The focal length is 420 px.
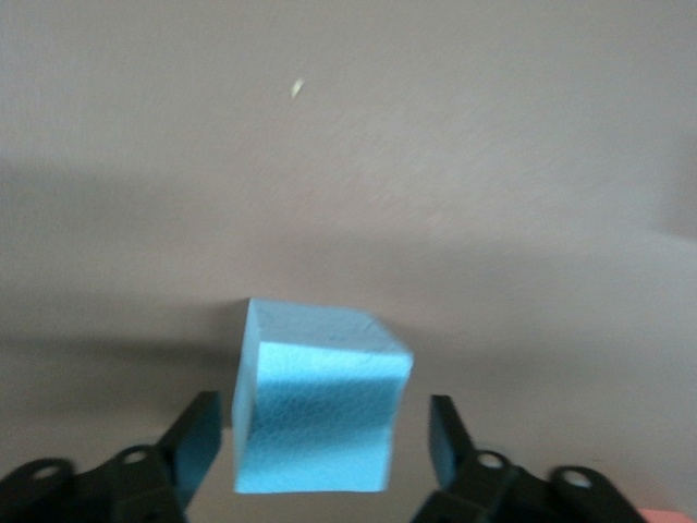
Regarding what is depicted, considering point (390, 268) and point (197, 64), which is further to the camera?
point (390, 268)

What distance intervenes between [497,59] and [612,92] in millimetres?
73

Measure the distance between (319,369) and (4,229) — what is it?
134mm

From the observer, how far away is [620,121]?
231 mm

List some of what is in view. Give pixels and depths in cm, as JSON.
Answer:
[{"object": "blue block", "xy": [317, 409], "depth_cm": 14.9}]

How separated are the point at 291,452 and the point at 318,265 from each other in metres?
0.084

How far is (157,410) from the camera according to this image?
0.193 metres

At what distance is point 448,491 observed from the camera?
9.1 cm

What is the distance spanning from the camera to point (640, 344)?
0.877ft

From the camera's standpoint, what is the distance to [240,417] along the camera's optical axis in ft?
0.555

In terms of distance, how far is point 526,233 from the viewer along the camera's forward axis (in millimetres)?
229

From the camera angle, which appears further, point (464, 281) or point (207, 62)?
point (464, 281)

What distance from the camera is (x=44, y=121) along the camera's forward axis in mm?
159

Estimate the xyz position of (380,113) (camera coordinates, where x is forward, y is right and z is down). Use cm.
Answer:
(19.4, 1.3, -7.0)

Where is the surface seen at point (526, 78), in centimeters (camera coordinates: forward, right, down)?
(21.2, 8.8, -9.5)

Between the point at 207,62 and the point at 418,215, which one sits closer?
the point at 207,62

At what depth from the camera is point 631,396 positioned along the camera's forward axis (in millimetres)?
273

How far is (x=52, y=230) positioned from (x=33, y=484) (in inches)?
4.18
